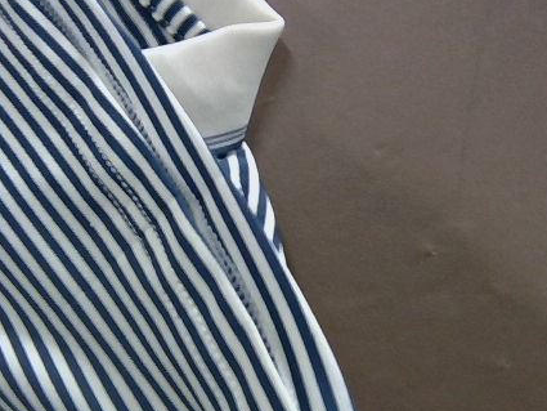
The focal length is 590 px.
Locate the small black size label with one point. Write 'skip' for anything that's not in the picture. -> skip
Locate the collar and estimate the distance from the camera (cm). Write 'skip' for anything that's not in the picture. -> column 224, row 66, 19.3 cm
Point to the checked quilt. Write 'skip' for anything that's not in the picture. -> skip
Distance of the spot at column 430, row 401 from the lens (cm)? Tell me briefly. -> I'd estimate 18.7 cm.
